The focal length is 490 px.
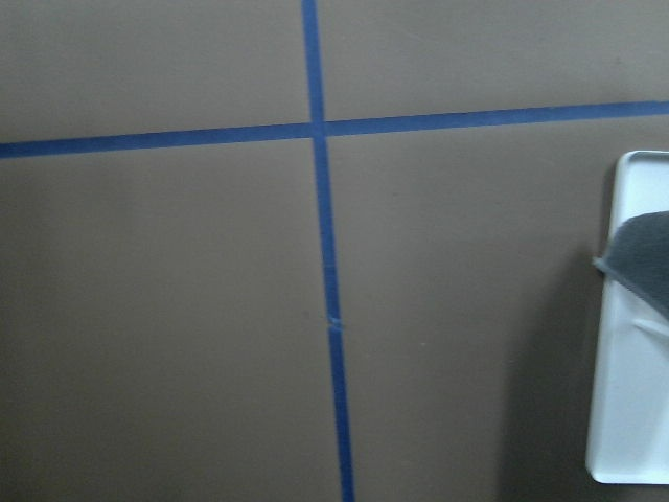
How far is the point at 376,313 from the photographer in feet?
1.127

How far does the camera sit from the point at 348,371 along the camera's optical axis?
1.148ft

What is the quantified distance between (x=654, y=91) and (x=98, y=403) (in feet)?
1.452

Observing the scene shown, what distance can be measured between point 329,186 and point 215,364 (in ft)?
0.496

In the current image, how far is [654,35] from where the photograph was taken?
1.031 feet

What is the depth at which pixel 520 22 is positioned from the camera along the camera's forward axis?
0.314m

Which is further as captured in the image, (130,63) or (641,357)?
(641,357)

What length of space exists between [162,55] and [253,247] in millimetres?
139

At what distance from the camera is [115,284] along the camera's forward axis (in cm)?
34.3

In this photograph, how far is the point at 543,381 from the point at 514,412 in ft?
0.100

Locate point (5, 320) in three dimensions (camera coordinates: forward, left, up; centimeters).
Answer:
(34.8, 23.7, -4.8)

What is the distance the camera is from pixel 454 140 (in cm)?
32.5

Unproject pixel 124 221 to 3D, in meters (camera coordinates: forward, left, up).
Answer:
(0.337, 0.145, 0.023)

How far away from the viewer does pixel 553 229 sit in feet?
1.093

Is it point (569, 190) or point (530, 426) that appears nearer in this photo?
point (569, 190)

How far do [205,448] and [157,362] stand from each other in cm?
7.4

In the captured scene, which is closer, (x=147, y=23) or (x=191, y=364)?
(x=147, y=23)

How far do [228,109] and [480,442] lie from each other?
296 millimetres

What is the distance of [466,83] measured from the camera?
32.0 cm

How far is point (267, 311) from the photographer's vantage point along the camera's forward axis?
13.55 inches

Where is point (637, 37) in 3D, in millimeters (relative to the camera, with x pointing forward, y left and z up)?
(315, -197, 141)
